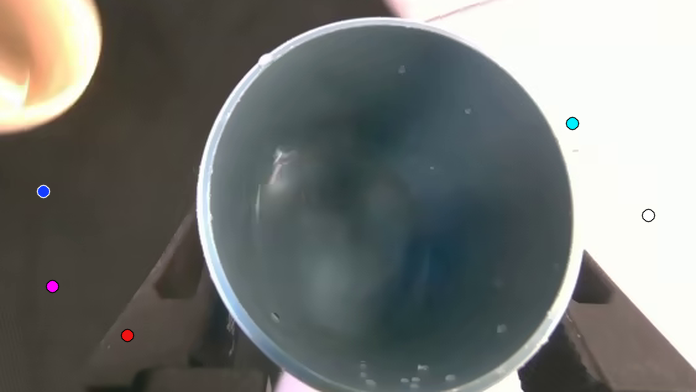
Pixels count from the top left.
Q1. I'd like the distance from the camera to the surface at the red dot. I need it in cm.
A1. 7 cm

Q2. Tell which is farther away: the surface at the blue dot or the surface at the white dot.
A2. the surface at the white dot

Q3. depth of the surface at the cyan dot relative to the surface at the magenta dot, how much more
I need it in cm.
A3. 21 cm

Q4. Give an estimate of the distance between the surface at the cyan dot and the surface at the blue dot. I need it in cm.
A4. 50 cm

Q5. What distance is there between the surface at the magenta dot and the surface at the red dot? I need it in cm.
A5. 23 cm

